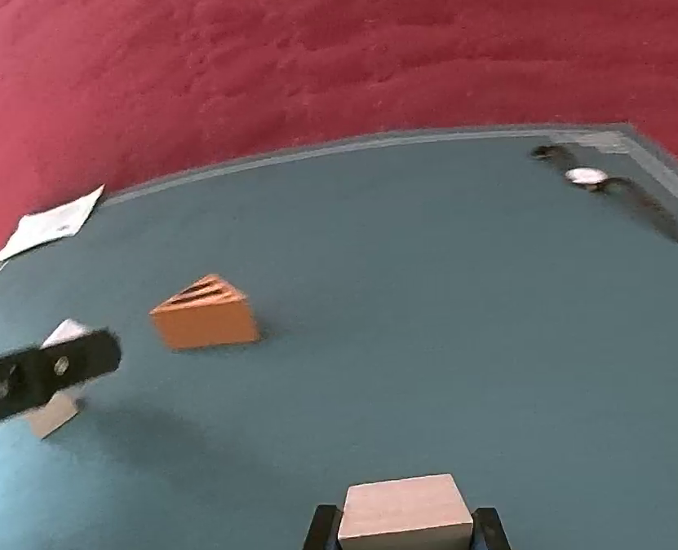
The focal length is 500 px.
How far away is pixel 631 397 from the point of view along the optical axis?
19.3 centimetres

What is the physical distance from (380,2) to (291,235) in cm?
30.3

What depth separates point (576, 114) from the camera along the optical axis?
20.58 inches

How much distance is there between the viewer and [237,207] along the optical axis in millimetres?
450

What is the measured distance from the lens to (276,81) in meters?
0.544

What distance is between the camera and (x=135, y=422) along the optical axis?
242mm

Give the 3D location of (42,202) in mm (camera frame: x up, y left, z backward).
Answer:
(123, 412, -617)

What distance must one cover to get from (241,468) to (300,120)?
0.446 metres

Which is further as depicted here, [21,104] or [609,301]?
[21,104]

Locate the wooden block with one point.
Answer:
(405, 526)

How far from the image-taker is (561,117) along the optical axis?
20.80 inches

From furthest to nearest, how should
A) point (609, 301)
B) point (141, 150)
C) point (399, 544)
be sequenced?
point (141, 150) → point (609, 301) → point (399, 544)

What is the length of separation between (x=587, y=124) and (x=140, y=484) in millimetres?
559

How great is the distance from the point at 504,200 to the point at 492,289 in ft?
0.401

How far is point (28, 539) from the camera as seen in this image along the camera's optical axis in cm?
18.9

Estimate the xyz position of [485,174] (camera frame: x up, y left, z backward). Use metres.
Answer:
(0.090, -0.122, -0.418)

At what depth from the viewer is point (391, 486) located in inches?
4.79

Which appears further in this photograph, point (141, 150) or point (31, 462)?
point (141, 150)
